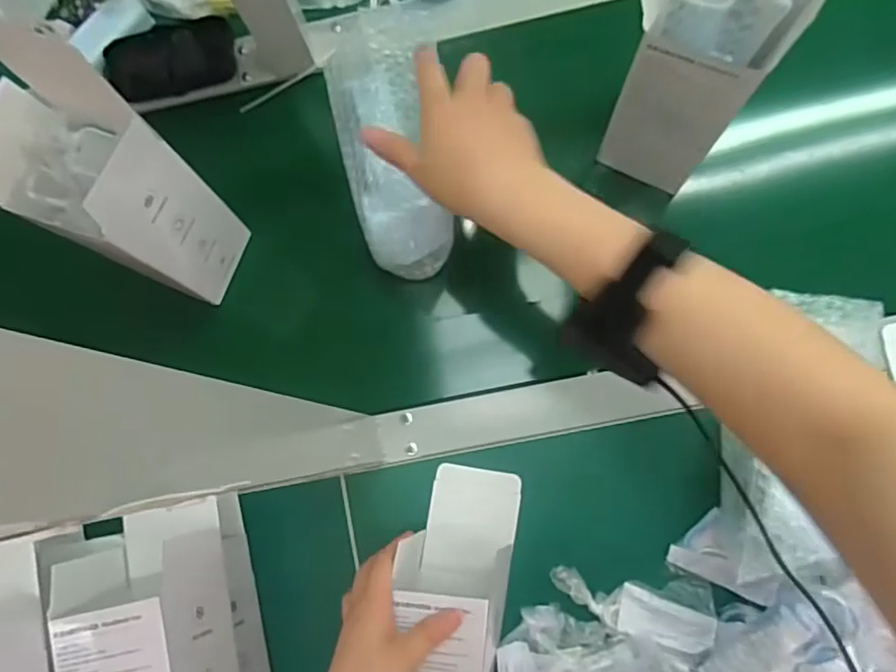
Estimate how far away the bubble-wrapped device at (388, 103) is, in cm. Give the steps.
Endpoints: (378, 8), (409, 281)
Real size: about 21.4 cm
Apparent size = sqrt((409 - 378)^2 + (281 - 8)^2) = 275 px
Focal length: about 610 px
Distance = focal length * real size / apparent size = 610 * 21.4 / 275 = 47.5 cm
